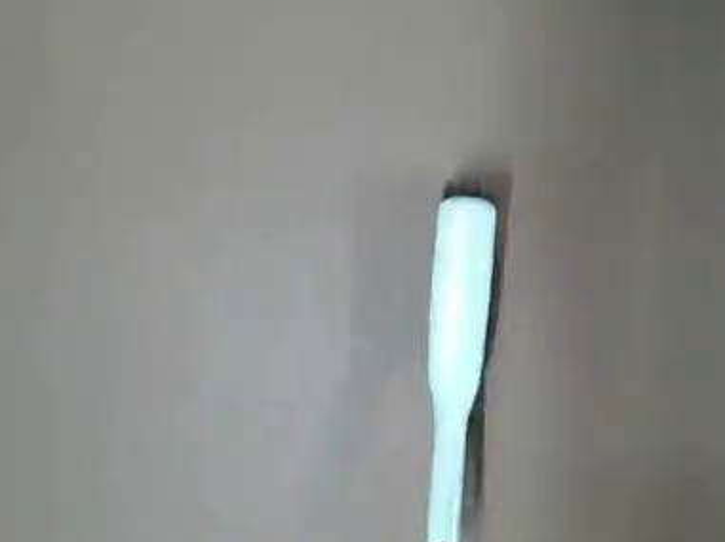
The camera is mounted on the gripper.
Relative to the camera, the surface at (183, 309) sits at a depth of 57.1 cm.
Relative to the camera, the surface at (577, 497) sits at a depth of 55.2 cm.
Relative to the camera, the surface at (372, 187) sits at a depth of 54.1 cm.
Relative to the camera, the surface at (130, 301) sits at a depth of 57.5 cm.
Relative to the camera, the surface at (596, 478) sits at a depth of 54.8 cm.
